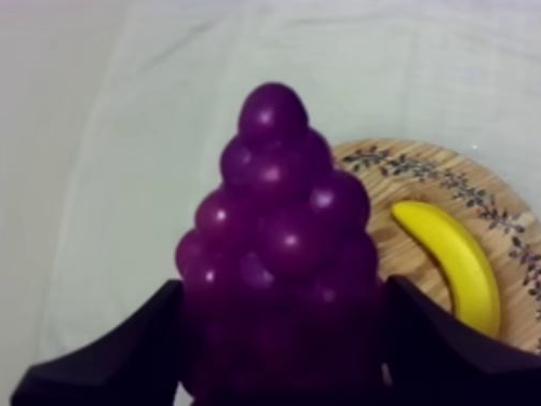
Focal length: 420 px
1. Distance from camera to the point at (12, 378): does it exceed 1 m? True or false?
False
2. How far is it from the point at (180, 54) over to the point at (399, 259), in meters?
0.329 m
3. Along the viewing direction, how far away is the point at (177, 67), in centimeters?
45.6 cm
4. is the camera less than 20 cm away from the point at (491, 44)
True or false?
False
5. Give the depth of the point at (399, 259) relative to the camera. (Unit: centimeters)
33.3 cm
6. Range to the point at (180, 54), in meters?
0.457 m
